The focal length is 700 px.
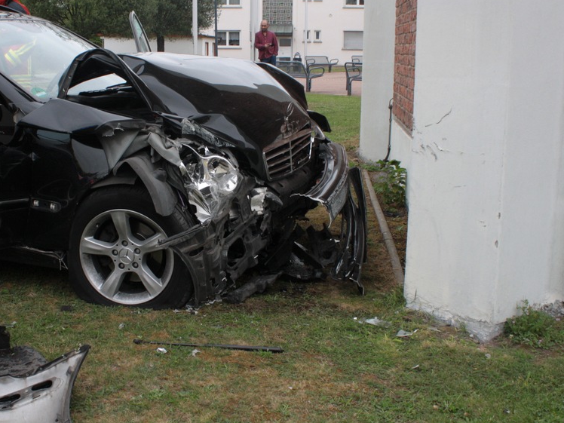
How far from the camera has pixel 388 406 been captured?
3.29 metres

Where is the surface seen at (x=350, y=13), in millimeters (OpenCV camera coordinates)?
(5758, -16830, 59642)

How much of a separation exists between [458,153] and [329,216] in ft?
2.98

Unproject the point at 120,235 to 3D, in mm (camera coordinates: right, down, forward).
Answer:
(-979, 147, 4193)

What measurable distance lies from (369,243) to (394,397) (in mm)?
2604

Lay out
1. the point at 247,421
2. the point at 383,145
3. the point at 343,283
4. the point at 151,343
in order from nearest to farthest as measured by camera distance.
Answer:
the point at 247,421
the point at 151,343
the point at 343,283
the point at 383,145

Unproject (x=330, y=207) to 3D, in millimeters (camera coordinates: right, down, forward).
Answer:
(306, -26, 4524)

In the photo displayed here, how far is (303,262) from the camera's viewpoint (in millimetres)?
5012

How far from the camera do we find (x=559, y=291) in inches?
166

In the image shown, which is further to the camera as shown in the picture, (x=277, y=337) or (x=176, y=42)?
(x=176, y=42)

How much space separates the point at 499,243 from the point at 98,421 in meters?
2.30

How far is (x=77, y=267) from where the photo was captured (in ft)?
14.2

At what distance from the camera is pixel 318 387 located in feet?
11.3

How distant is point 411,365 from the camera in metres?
3.70

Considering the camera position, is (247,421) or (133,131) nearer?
(247,421)

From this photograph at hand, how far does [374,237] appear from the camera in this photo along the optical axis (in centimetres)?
610

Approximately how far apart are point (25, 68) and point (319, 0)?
58.7 meters

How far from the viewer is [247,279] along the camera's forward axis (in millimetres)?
4935

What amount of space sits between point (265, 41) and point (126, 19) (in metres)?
20.3

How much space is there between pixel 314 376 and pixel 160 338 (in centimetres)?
91

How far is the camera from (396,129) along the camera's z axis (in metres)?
8.07

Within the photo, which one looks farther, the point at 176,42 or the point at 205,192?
the point at 176,42

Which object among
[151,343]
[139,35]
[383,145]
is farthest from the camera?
[383,145]
